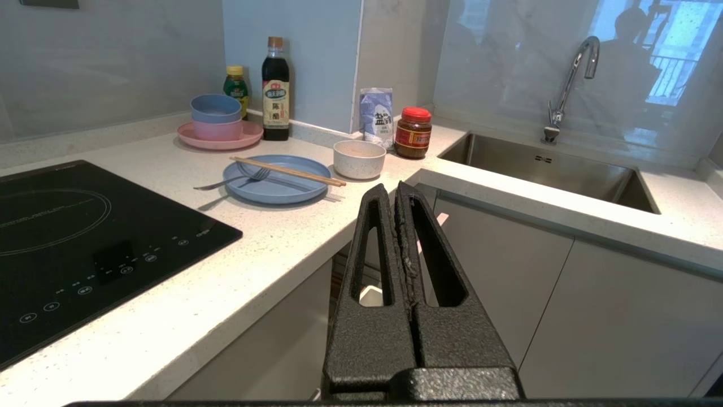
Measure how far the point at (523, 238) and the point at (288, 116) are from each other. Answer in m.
0.652 meters
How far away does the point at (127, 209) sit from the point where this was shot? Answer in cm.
55.5 centimeters
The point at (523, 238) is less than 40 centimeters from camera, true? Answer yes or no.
no
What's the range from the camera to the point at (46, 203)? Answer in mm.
547 millimeters
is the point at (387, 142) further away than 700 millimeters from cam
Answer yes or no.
yes
